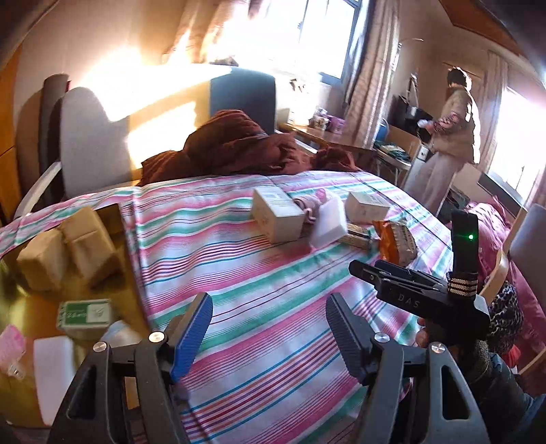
In this picture, how far from the camera is the point at column 302, row 342? No need to be exact. Answer: 0.20 m
Is the gap between the camera and the gold-lined box at pixel column 112, row 218 smaller than 0.1 m? Return a boolean. Answer: false
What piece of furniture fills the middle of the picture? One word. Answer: Bed
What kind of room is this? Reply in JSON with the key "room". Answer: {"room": "bedroom"}
How much farther from the viewer is the point at column 145, row 157 than the striped cloth at pixel column 259, row 280? No need to be exact. Answer: 0.51 m
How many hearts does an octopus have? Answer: Three hearts
If you stretched a string from the striped cloth at pixel column 259, row 280 straight to the gold-lined box at pixel column 112, row 218, how long would it be? No need to be exact. Answer: 0.24 m
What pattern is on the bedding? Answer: It has wavy stripes in pink, green, blue and white.
